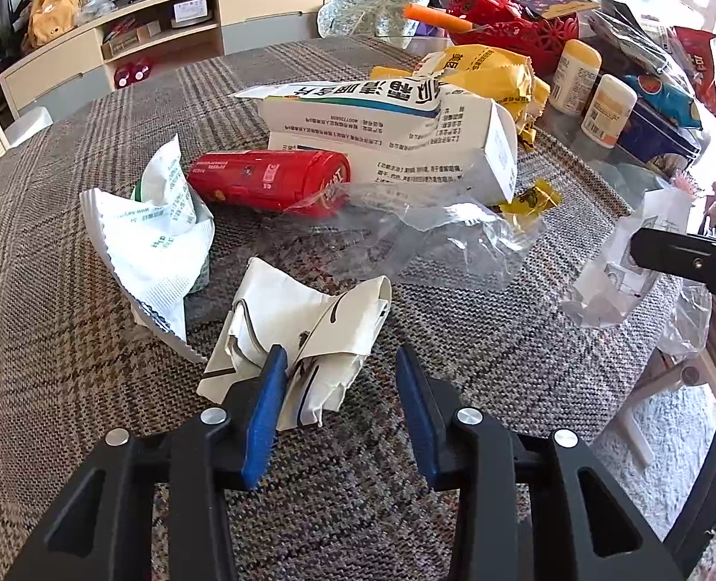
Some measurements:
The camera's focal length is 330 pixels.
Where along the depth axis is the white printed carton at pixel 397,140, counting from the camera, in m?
0.140m
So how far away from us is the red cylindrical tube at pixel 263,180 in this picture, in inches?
5.5in
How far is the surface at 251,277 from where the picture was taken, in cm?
11.4cm
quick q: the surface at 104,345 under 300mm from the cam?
yes
